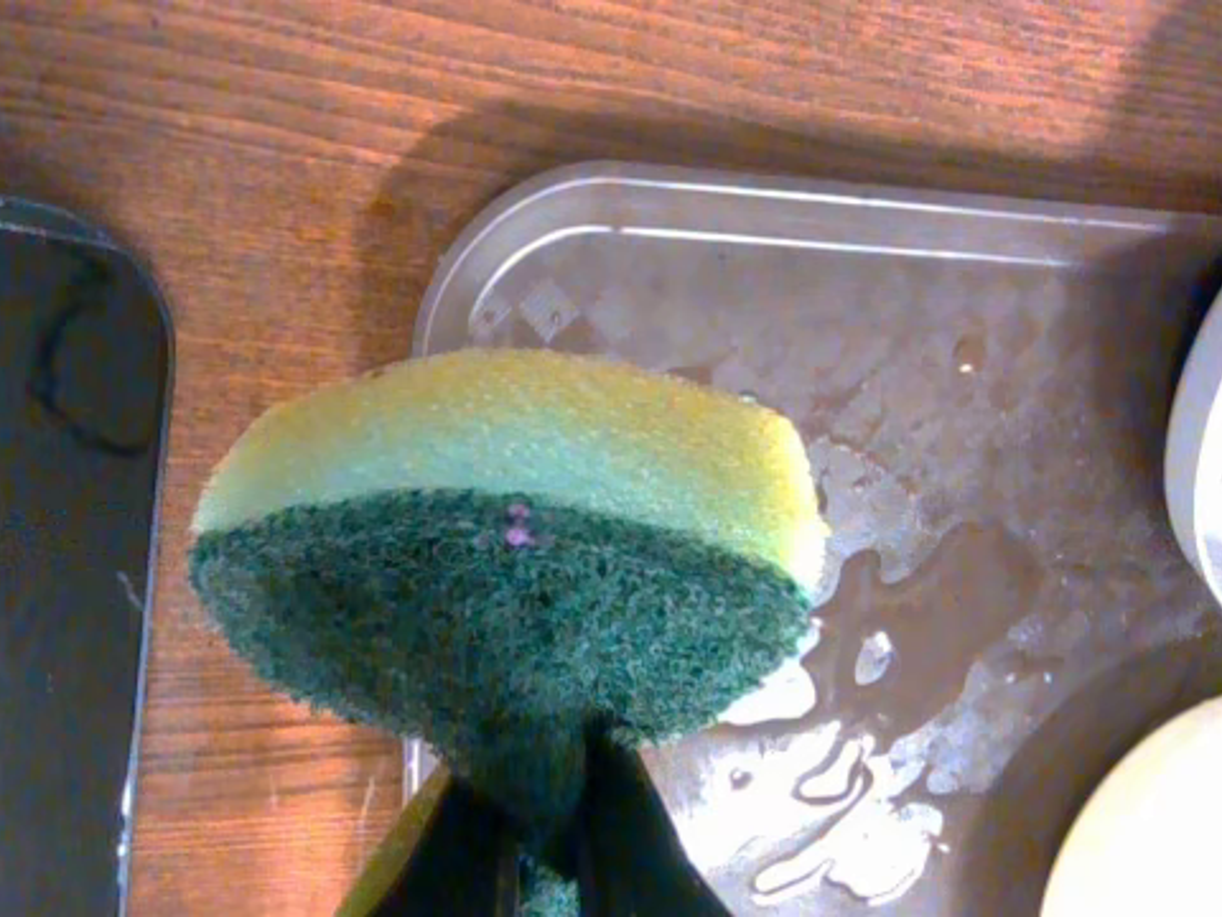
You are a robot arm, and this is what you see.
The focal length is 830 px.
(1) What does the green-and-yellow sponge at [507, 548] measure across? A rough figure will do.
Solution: 5 cm
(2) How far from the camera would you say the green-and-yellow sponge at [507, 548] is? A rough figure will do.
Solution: 7 cm
